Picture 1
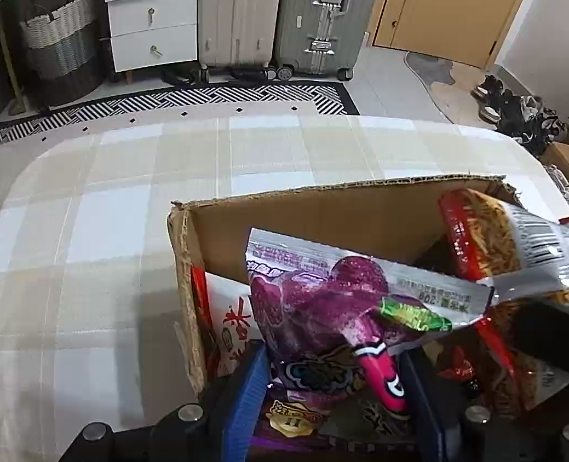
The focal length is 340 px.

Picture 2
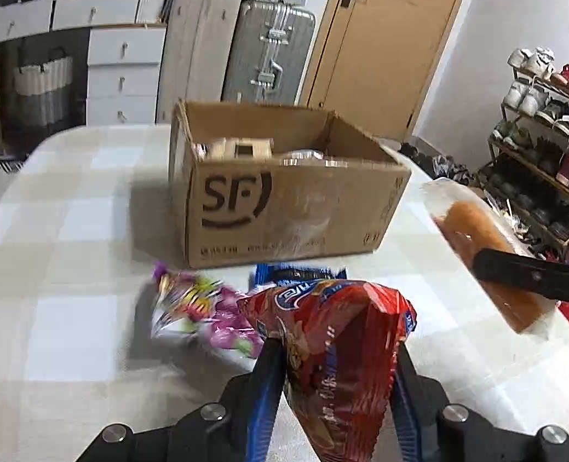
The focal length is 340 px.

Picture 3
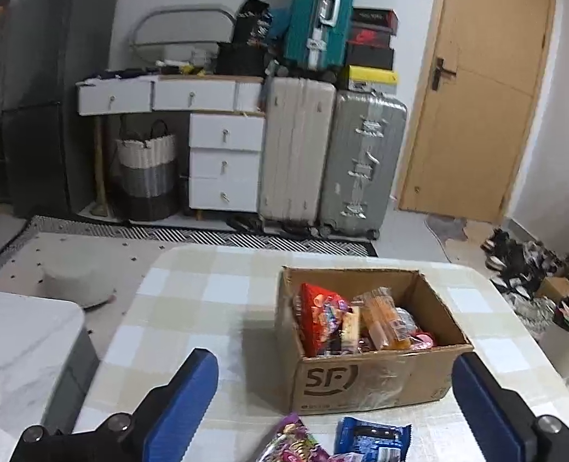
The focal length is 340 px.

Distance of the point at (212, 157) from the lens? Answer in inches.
73.4 inches
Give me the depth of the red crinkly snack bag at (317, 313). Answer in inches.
15.8 inches
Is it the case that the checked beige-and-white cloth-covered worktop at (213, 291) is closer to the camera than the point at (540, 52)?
yes
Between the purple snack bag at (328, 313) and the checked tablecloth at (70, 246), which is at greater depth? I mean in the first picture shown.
the checked tablecloth
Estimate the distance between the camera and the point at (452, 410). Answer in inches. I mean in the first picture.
2.7 inches
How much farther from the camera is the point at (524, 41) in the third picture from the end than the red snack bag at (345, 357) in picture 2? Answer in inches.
70.7 inches
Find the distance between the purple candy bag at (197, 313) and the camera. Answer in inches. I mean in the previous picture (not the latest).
9.1 inches
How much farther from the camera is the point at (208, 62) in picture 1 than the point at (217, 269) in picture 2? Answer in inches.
41.7 inches
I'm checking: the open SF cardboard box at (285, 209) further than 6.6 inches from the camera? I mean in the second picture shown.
yes
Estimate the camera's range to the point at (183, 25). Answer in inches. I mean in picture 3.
79.8 inches
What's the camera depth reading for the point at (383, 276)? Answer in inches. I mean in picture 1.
4.3 inches
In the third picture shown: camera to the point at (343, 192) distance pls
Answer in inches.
73.8 inches
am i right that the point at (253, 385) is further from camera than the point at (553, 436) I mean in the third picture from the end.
yes
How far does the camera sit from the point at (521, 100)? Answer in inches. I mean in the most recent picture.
89.2 inches
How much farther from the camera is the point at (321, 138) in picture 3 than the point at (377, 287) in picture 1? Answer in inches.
64.6 inches
